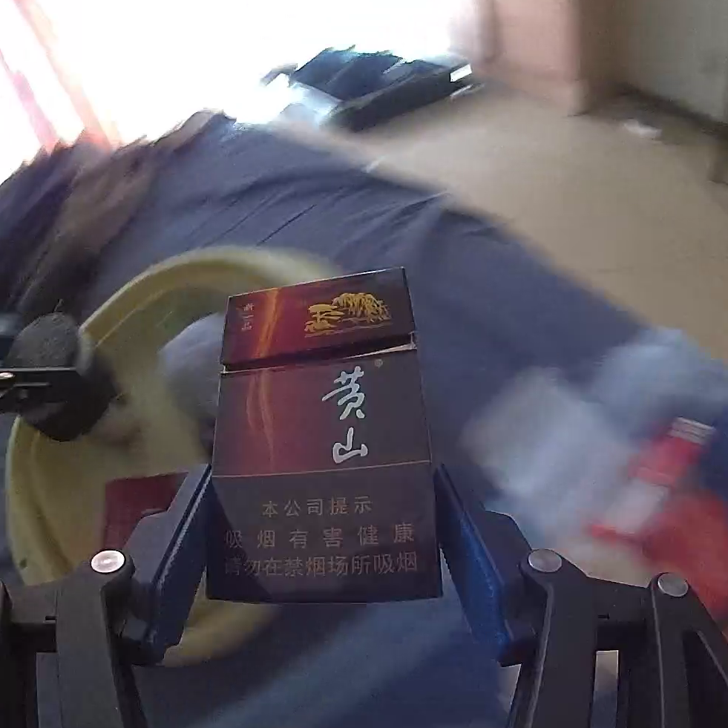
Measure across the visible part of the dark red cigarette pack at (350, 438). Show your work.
Physical span ≈ 5.1 cm
Edges: (214, 449), (427, 432)
Span in the image = √((427 - 214)² + (449 - 432)²) = 214 px
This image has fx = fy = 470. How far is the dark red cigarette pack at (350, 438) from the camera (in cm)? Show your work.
Depth = focal length × physical span / span in the image = 470 × 5.1 / 214 = 11.2 cm
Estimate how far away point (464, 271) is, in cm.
38.6
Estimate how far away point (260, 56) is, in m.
2.042
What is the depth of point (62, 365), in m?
0.240
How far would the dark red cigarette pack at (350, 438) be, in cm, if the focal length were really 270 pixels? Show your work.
Depth = focal length × physical span / span in the image = 270 × 5.1 / 214 = 6.4 cm
